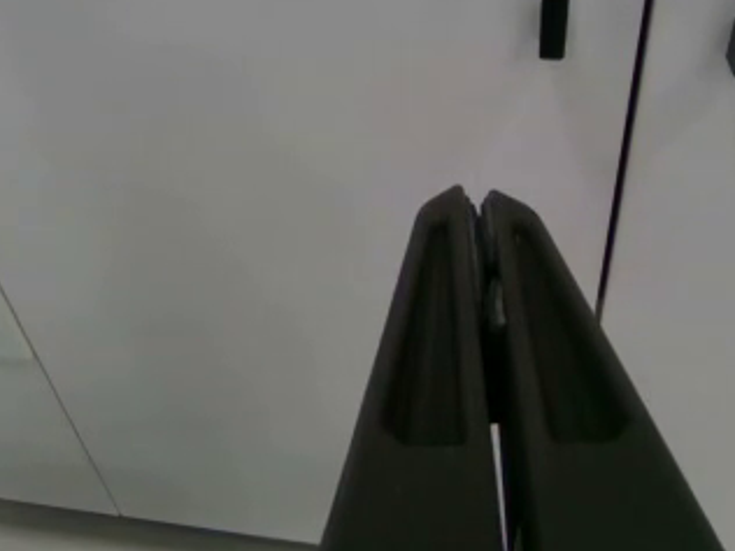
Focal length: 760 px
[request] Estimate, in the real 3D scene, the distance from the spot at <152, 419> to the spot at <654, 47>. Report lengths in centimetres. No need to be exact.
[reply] about 44 centimetres
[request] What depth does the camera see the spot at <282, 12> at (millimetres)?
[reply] about 337 millimetres
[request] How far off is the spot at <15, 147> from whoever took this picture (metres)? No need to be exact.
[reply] about 0.43 metres
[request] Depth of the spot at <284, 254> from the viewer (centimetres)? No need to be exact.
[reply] about 44 centimetres
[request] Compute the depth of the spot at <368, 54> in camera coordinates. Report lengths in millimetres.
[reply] about 341 millimetres
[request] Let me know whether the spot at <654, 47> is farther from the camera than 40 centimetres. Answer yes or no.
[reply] no
